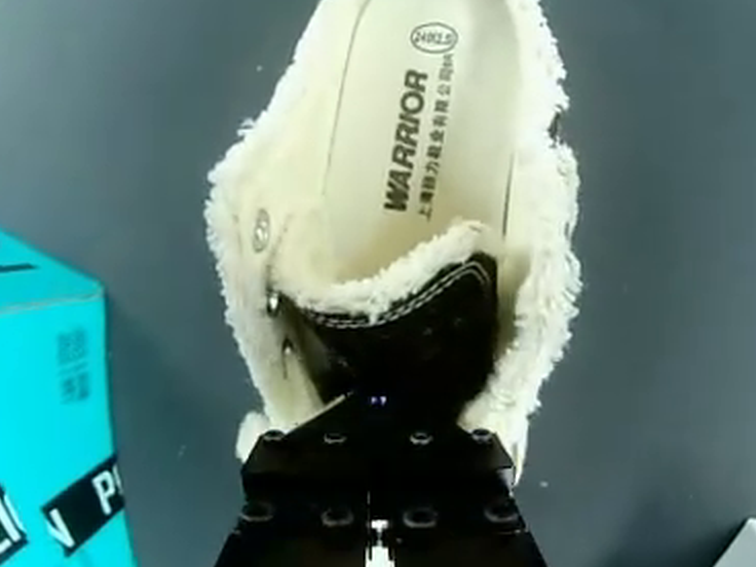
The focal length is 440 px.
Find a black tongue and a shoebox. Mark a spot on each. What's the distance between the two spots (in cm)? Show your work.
Black tongue: at (426, 356), depth ~ 10.5 cm
Shoebox: at (5, 305), depth ~ 16.0 cm
Difference in the image plane ~ 20.3 cm
Depth difference = 16.0 - 10.5 = 5.5 cm
Distance = sqrt(difference in the image plane**2 + depth difference**2) = sqrt(20.3**2 + 5.5**2) = 21.0 cm
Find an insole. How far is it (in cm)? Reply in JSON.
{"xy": [420, 161], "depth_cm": 15.0}
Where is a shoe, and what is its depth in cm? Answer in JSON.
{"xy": [393, 208], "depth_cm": 15.4}
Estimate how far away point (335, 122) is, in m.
0.15
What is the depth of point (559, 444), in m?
0.16
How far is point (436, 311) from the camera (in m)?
0.10
